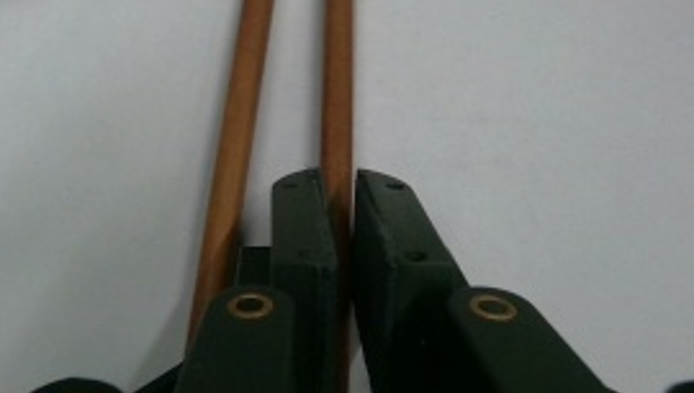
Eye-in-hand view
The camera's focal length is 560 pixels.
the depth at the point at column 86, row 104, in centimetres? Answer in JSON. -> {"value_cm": 12}
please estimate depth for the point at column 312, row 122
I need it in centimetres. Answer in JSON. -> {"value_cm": 12}
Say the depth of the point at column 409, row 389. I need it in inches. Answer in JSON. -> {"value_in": 3}
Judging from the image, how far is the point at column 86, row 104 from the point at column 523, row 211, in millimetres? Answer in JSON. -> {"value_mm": 99}
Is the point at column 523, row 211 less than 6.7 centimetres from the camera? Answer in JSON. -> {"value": false}
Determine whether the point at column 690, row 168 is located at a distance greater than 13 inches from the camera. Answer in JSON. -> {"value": false}
